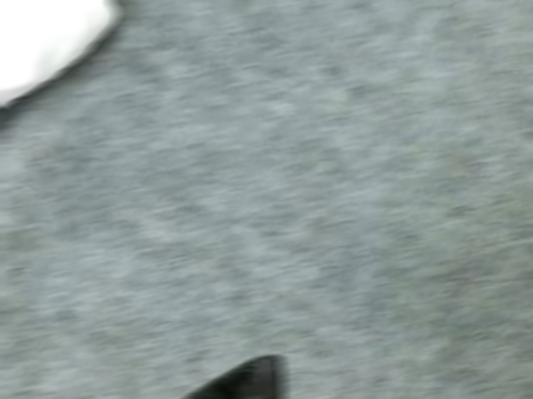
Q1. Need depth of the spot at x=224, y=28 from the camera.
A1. 8.0 inches

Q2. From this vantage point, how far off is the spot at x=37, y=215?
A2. 7.7 inches

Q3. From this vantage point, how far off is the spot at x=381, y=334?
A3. 8.1 inches

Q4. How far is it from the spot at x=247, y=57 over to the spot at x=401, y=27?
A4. 1.8 inches

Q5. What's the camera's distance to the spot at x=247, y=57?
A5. 8.0 inches

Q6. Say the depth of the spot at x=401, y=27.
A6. 8.2 inches

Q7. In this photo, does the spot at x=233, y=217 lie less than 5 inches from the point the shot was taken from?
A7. no

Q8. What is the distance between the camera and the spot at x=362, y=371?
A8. 8.0 inches

